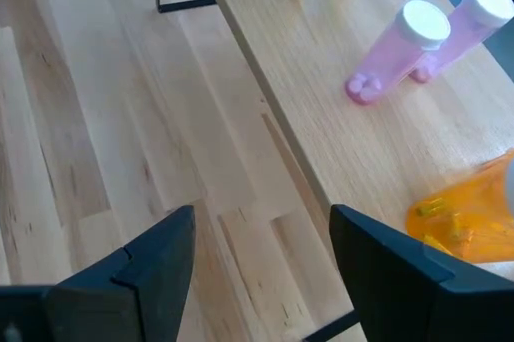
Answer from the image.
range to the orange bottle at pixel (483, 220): 15 cm.
